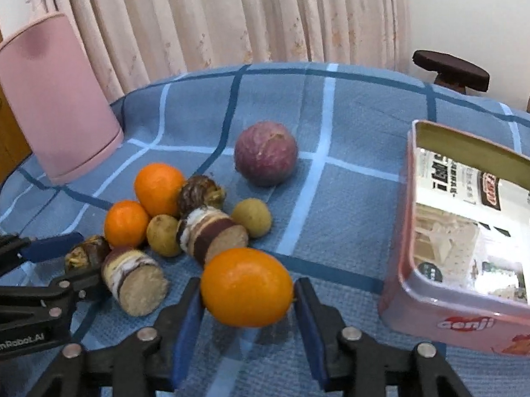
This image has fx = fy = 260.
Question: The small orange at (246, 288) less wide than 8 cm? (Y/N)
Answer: Y

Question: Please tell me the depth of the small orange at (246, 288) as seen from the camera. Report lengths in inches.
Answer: 4.0 in

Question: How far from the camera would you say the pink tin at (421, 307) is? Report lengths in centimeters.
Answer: 8.8 cm

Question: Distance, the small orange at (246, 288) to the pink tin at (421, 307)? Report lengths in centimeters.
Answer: 7.6 cm

